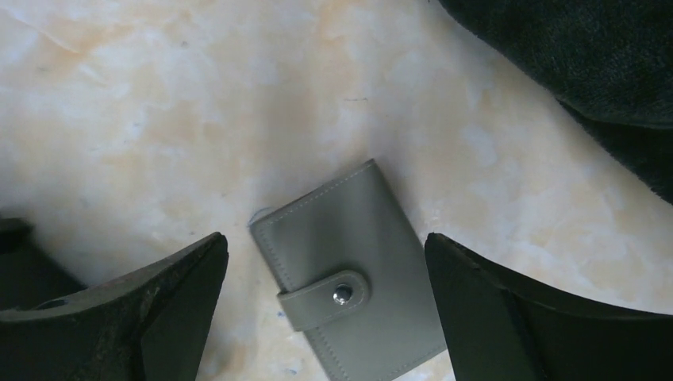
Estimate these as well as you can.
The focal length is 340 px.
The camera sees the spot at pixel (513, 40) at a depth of 147 millimetres.
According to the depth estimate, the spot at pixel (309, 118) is 196 millimetres from the camera.
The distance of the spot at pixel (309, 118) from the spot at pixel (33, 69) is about 167 millimetres.
